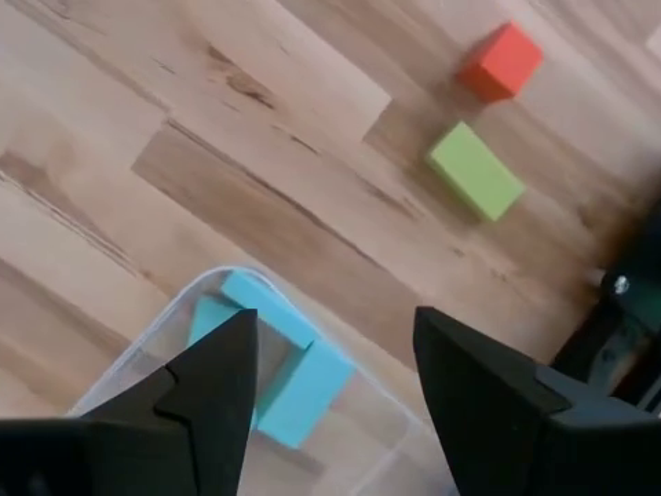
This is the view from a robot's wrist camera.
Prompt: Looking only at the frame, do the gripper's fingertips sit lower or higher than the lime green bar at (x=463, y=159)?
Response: lower

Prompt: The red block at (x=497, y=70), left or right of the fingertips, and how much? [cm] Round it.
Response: right 10

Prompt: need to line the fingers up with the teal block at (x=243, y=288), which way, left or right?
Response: left

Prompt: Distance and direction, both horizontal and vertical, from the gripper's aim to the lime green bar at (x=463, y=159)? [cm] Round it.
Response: right 9, up 1

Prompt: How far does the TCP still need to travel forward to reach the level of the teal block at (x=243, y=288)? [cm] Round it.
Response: 14

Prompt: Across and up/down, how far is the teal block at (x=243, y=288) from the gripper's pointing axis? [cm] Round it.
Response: left 4, down 6

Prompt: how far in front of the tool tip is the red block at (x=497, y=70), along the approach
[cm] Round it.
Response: 18

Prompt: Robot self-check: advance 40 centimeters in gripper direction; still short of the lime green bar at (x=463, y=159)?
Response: no

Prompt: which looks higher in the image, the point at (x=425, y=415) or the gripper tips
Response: the gripper tips

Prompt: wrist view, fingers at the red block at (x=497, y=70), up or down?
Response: up

